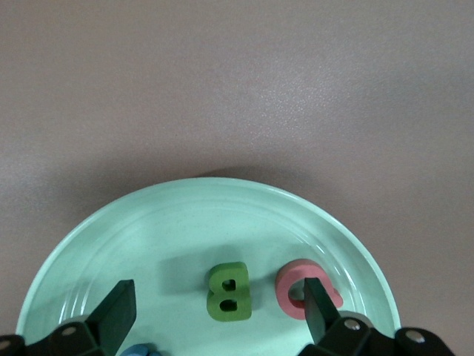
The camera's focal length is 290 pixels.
How much should the hand move in the plane at right angles to the fingers to point right at the pink-red letter @ [296, 291]? Tell me briefly.
Shift it 1.7 inches to the right and 0.2 inches down.
camera to the pink-red letter @ [296, 291] distance pls
Tell me briefly.
6.5 inches.
